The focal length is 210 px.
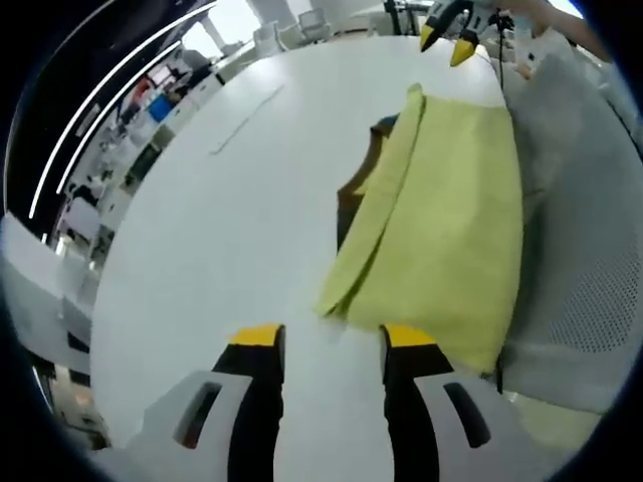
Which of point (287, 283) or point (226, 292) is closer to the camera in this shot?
point (287, 283)

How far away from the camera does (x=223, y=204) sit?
324mm

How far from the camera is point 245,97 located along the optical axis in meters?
0.56

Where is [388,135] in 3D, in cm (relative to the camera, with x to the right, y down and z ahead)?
(8.1, -14.2, 26.6)

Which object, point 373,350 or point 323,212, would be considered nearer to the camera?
point 373,350

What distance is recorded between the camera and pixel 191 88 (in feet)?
5.07

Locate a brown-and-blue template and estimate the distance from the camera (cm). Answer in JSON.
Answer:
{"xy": [358, 181], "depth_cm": 24.9}

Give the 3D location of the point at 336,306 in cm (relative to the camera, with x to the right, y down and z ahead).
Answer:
(0.5, 6.2, 18.3)

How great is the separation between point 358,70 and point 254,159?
33.9 centimetres

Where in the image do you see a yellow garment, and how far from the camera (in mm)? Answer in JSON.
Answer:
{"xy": [452, 231], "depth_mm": 177}

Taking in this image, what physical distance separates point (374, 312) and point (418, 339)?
9.5cm

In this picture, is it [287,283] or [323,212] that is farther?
[323,212]

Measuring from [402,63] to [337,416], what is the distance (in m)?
0.65

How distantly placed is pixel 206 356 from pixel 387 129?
401 mm

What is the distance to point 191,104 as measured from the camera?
5.161 ft

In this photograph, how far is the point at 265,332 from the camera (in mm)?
92

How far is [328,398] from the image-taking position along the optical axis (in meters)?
0.16

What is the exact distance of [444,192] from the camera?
0.651ft

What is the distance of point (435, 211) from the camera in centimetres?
19.4
